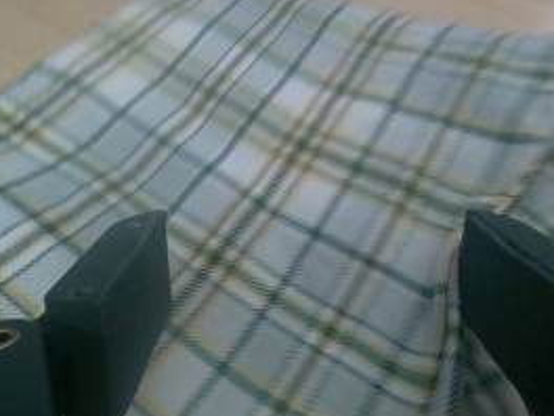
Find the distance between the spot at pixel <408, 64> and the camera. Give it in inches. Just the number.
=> 7.0
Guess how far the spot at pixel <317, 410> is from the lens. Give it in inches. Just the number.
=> 4.2
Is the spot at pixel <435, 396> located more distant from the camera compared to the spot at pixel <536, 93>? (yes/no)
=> No
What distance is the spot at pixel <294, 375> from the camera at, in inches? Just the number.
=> 4.4
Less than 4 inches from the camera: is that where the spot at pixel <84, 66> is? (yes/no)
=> No
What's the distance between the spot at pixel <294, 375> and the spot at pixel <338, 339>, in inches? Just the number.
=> 0.6
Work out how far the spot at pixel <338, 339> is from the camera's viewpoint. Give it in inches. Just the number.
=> 4.6
